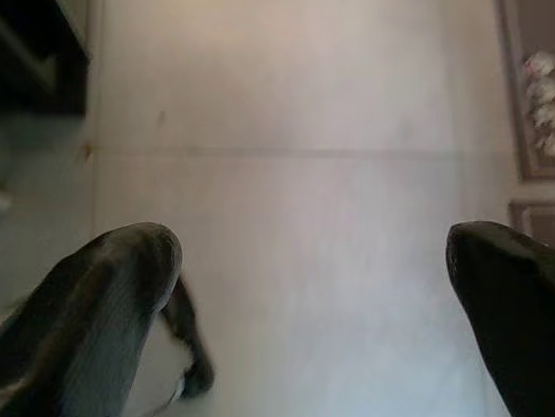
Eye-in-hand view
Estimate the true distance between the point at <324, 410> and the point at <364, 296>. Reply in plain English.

The point at <324, 410> and the point at <364, 296> sit about 6.6 inches from each other.

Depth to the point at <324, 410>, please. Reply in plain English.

From where the picture was taken, the point at <324, 410> is about 24.0 inches away.

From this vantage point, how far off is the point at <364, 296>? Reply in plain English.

Relative to the camera, the point at <364, 296> sits at a depth of 25.0 inches.

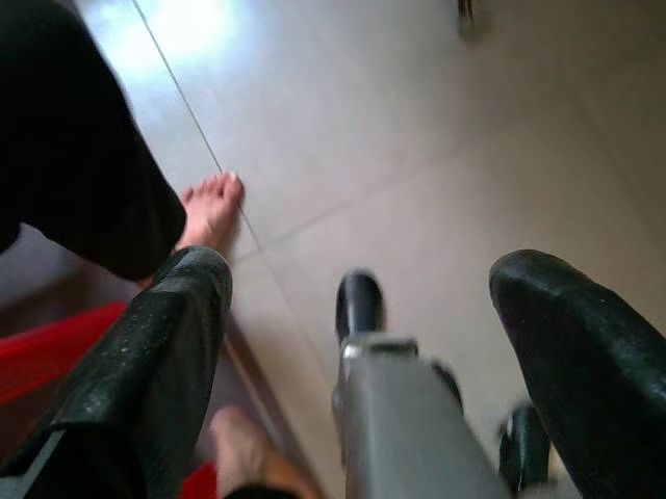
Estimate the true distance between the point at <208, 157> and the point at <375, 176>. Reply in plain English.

The point at <208, 157> and the point at <375, 176> sit about 11.2 inches from each other.

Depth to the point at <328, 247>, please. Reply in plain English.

From where the picture was taken, the point at <328, 247> is about 27.7 inches away.

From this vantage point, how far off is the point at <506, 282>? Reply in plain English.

Relative to the camera, the point at <506, 282> sits at a depth of 3.8 inches.

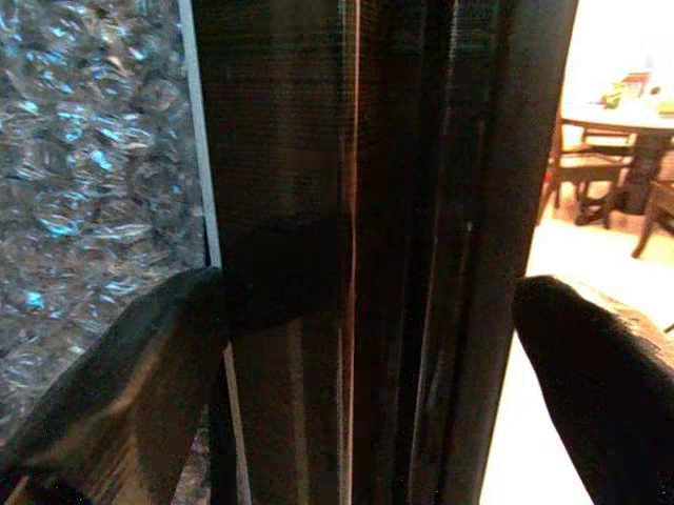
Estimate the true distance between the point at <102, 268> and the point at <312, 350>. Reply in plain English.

The point at <102, 268> and the point at <312, 350> sit about 2.1 inches from each other.

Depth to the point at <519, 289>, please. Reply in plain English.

From where the picture was taken, the point at <519, 289> is about 4.0 inches away.

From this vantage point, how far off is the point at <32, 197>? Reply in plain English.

Relative to the camera, the point at <32, 197> sits at a depth of 3.6 inches.

